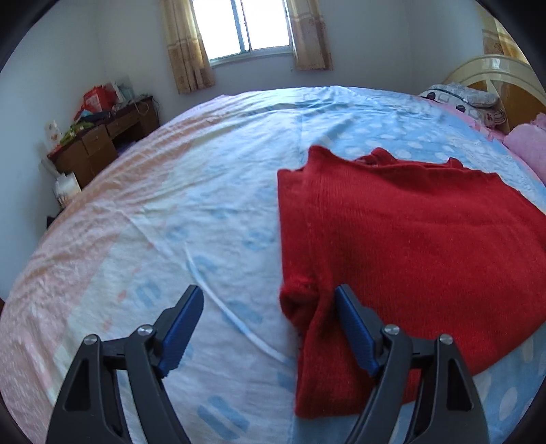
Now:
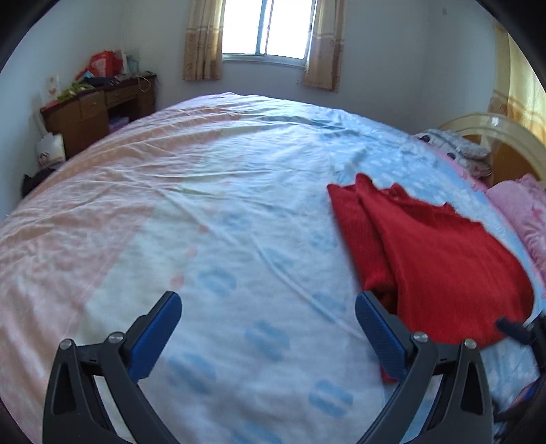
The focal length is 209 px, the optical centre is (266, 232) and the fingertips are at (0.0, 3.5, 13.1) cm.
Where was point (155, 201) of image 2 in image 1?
[122, 227]
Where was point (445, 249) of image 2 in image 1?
[435, 220]
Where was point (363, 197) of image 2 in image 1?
[309, 176]
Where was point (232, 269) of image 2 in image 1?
[161, 281]
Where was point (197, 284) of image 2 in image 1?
[134, 296]
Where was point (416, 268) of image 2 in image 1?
[368, 260]
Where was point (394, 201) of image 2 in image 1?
[367, 169]
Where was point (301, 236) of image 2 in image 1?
[235, 237]
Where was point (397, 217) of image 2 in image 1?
[359, 190]
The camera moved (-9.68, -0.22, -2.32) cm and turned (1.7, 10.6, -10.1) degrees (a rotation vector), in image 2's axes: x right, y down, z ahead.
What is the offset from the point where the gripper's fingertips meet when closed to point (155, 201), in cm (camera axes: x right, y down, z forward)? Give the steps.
In image 1: (122, 227)
Lens distortion: too large to triangulate
Depth ≈ 21.2 cm
Right of the camera ≈ -12.6 cm
Down from the camera ≈ -3.6 cm
Offset = (right, down, depth) - fingertips = (-12.6, -3.6, 21.2) - (0.0, 3.5, 13.1) = (-12.6, -7.1, 8.1) cm
Would closing now pinch that exact spot? no
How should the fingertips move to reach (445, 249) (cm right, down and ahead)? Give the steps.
In image 1: (435, 220)
Lens distortion: too large to triangulate
Depth ≈ 18.8 cm
Right of the camera ≈ 22.3 cm
Down from the camera ≈ 2.1 cm
Offset = (right, down, depth) - fingertips = (22.3, 2.1, 18.8) - (0.0, 3.5, 13.1) = (22.3, -1.4, 5.7) cm
Would closing now pinch that exact spot? no
